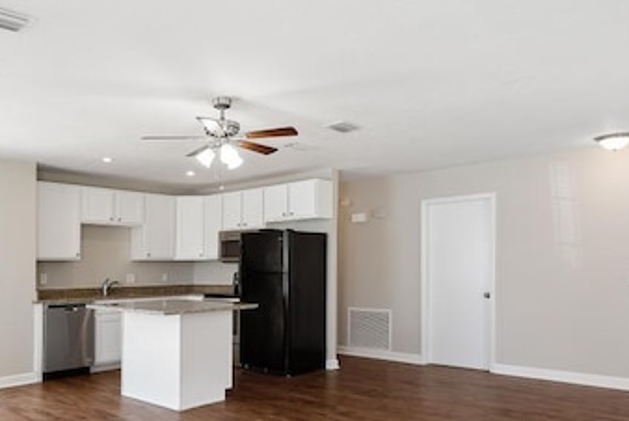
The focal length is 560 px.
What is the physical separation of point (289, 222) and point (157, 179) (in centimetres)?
202

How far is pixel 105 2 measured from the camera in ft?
8.64

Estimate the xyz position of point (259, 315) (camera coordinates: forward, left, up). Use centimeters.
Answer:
(667, 68, -128)

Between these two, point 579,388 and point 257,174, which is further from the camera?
point 257,174

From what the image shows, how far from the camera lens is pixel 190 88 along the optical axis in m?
3.82

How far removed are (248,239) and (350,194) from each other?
6.40ft

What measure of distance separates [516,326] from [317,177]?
2.90 meters

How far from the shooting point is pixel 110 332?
664cm

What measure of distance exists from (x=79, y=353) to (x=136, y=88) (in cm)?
384

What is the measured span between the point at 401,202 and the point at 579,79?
3.82 metres

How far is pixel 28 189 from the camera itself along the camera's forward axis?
605 centimetres

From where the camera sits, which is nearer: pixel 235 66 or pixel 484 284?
pixel 235 66

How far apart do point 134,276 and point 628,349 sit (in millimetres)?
5999

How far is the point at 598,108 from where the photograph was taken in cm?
469

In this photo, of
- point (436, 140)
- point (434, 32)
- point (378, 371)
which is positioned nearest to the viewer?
point (434, 32)

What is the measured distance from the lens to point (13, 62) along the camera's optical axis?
327 centimetres

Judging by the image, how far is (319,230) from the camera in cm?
718

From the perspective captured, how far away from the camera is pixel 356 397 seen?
540cm

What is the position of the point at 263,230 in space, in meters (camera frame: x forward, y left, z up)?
(6.89, 0.65, -0.26)

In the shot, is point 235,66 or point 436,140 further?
point 436,140

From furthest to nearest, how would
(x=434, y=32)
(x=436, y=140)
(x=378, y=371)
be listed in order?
(x=378, y=371)
(x=436, y=140)
(x=434, y=32)

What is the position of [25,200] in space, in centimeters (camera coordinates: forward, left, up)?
(600, 323, 11)

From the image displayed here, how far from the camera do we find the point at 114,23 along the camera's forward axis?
2.84m
